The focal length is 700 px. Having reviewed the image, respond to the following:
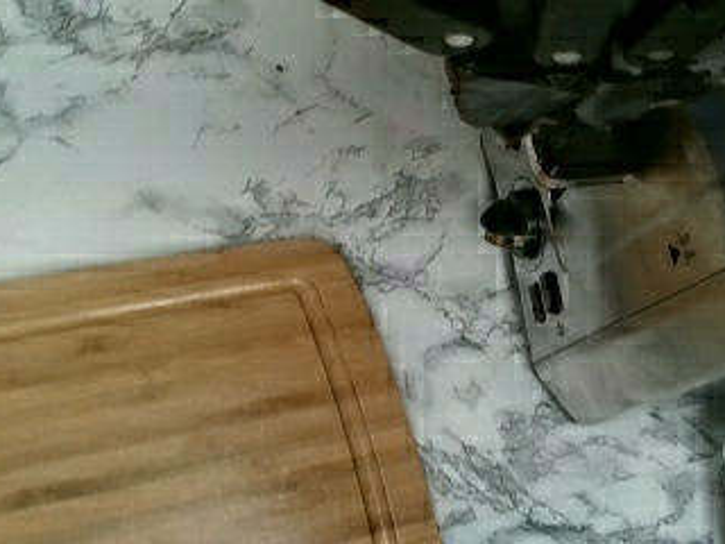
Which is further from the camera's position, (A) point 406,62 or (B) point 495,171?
(A) point 406,62

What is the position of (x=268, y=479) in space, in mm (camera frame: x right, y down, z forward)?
(-36, 80, 274)

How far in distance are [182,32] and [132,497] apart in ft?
0.70

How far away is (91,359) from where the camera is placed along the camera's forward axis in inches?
11.06

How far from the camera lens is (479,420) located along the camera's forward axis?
307 millimetres

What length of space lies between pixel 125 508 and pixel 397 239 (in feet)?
0.52

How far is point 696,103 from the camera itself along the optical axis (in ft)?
0.58

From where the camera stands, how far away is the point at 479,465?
0.989 ft

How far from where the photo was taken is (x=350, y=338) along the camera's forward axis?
294mm

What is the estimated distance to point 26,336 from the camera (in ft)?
0.92

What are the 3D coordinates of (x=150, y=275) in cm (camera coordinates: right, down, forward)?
(-8.6, 0.1, 29.3)

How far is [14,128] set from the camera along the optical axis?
12.71 inches

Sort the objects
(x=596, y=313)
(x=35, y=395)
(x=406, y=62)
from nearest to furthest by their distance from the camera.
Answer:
1. (x=596, y=313)
2. (x=35, y=395)
3. (x=406, y=62)

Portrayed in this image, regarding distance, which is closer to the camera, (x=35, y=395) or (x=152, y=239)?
(x=35, y=395)

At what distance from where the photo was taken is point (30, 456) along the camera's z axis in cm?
26.8

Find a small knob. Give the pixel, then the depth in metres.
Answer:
(510,223), 0.263 metres

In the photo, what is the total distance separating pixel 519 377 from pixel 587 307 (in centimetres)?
9.0

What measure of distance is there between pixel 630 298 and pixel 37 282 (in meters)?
0.23
